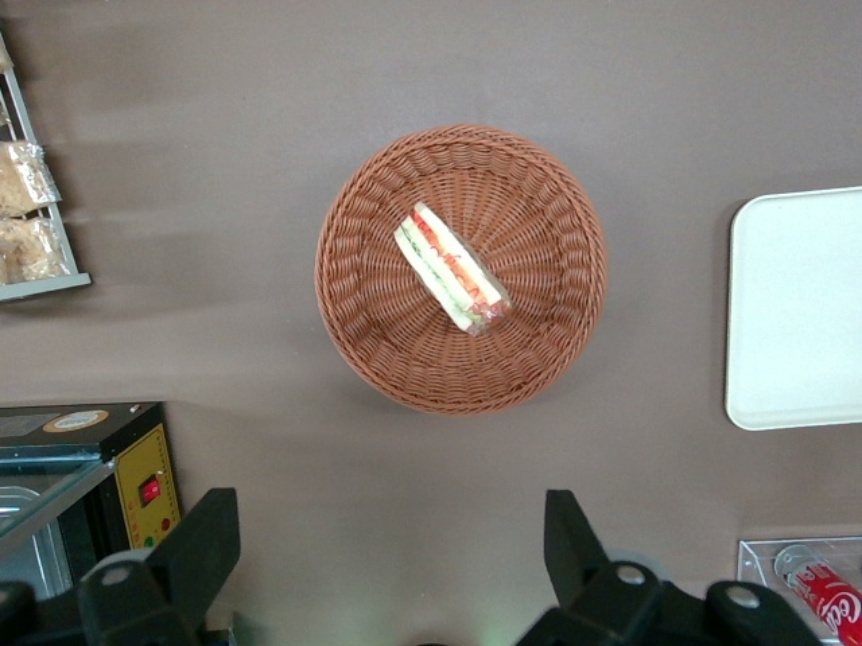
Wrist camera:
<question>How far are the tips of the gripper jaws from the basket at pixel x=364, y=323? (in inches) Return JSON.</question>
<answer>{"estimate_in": 16.6}</answer>
